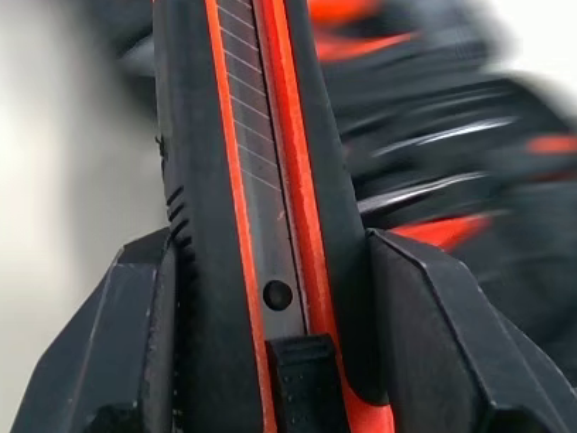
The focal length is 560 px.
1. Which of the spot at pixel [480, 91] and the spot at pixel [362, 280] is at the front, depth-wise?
The spot at pixel [362, 280].
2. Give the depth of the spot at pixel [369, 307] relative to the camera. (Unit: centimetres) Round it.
9 cm.
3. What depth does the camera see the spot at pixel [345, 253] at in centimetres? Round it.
9 cm.
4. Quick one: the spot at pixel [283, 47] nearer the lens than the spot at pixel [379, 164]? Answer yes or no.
Yes.
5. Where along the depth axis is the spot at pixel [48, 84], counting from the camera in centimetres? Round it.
20 cm.
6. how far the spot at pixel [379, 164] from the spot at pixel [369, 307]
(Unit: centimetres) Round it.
15 cm.
